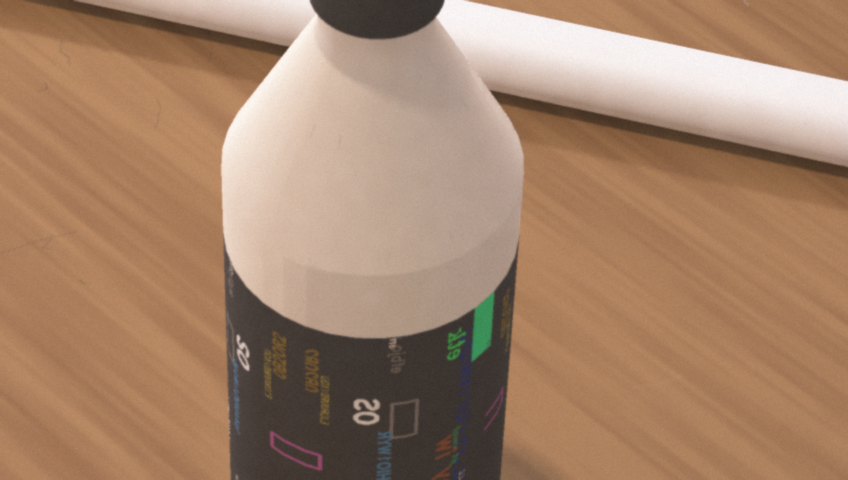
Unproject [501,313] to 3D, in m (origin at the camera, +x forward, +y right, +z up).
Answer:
(0.715, 0.018, -0.017)

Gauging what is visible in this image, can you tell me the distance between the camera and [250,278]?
0.698m

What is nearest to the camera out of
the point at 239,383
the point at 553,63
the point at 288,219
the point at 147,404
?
the point at 288,219

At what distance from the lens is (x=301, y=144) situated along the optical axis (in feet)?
2.200

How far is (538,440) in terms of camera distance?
0.841 m

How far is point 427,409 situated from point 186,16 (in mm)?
253

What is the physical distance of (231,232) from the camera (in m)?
0.698

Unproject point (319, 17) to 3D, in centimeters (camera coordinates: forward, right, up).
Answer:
(65.3, -2.2, 4.8)

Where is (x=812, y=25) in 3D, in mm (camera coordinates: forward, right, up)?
(954, 122, 67)

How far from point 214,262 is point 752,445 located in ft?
0.539

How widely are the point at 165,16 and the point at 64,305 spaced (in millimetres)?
113

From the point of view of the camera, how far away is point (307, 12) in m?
0.921

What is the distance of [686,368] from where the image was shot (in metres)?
0.860

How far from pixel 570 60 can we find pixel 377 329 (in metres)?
0.236

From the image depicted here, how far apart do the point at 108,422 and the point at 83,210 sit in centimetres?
8.0

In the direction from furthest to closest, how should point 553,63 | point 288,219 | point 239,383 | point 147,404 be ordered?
1. point 553,63
2. point 147,404
3. point 239,383
4. point 288,219

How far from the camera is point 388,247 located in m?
0.674

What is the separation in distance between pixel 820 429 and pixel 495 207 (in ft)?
0.643

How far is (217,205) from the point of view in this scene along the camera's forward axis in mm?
896

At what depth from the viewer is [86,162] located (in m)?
0.906

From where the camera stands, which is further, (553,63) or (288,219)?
(553,63)

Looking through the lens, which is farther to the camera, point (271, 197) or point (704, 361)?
point (704, 361)
